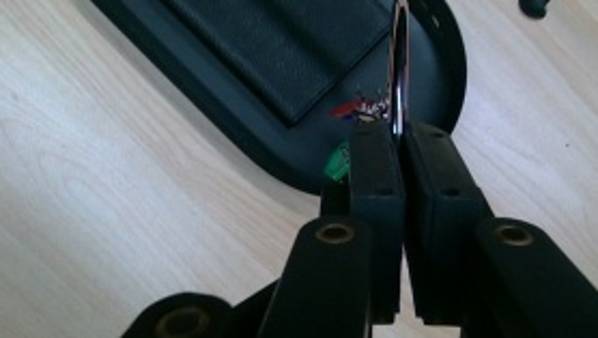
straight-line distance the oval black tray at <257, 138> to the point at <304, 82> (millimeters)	48
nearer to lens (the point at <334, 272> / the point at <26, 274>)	point at <334, 272>
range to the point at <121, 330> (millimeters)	317
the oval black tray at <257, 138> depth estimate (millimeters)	309
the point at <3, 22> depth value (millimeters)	305
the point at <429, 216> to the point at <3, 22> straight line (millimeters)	320
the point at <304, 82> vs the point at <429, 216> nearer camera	point at <429, 216>
